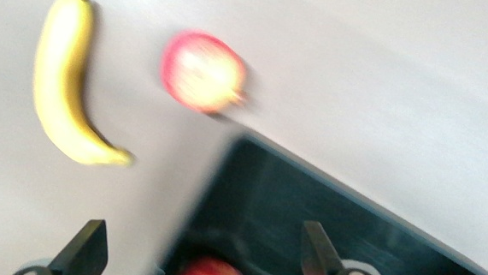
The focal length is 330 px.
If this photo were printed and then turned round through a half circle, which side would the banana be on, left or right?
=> right
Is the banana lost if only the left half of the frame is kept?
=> no
